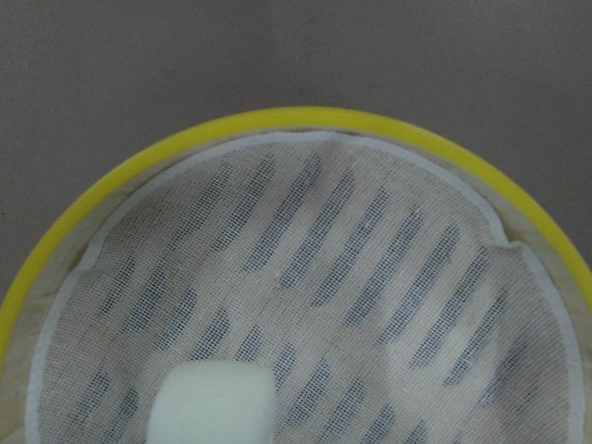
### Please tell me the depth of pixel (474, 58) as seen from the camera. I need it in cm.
Approx. 19.7 centimetres.

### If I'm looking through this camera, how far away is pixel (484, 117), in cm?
Approx. 19.7 centimetres.

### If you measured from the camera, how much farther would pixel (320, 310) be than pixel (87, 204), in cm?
Approx. 3.6 centimetres.

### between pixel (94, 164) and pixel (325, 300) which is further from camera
Pixel (94, 164).

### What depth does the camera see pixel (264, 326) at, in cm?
Approx. 17.8 centimetres.

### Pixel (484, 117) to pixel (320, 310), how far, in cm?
Approx. 11.5 centimetres.

